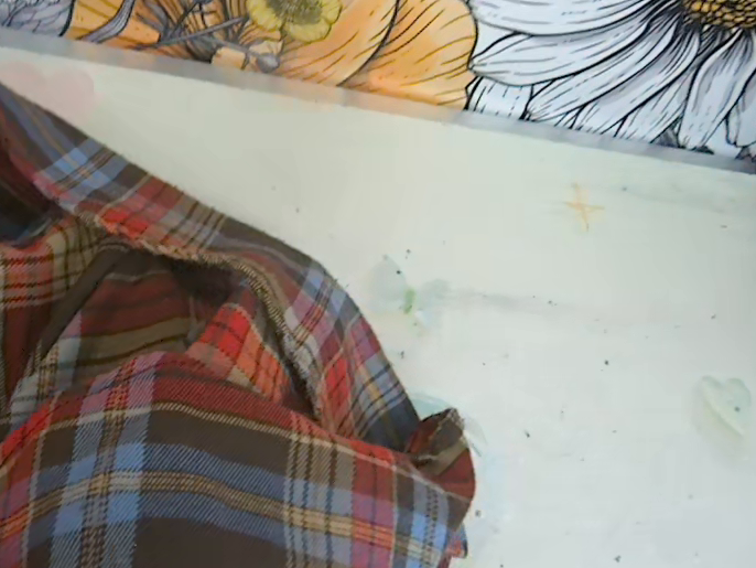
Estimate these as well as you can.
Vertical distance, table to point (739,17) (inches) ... 3.7
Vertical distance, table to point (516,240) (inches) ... 0.0
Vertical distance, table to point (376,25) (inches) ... 1.3
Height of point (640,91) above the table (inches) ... 1.0
